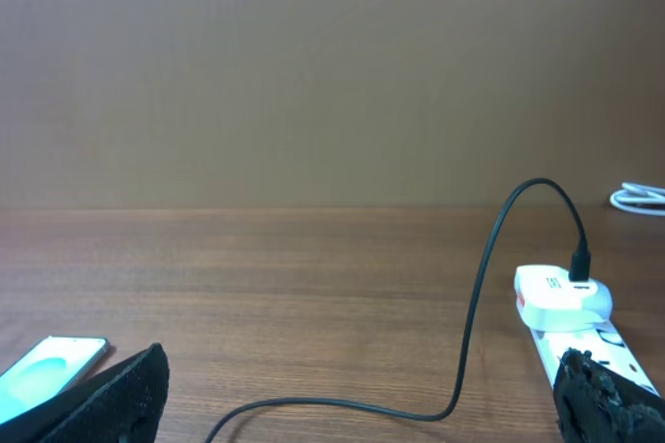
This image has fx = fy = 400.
Estimate the camera's range to the phone at pixel 61,359. Tell me briefly. Somewhere near 35.3 centimeters.
Relative to the gripper, is the phone at pixel 61,359 on the left? (yes/no) Yes
